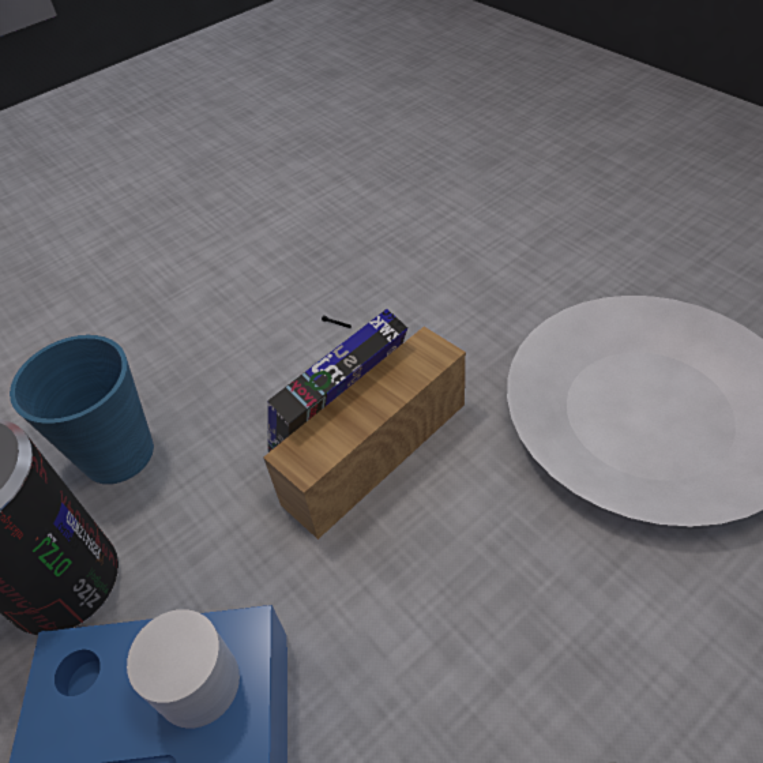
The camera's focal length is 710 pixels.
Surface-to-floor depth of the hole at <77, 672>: 0.6 inches
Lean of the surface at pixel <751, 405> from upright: 67°
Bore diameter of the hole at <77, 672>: 0.9 inches
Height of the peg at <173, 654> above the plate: 1.5 inches
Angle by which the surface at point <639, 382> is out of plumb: 90°
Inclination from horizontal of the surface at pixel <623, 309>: 25°
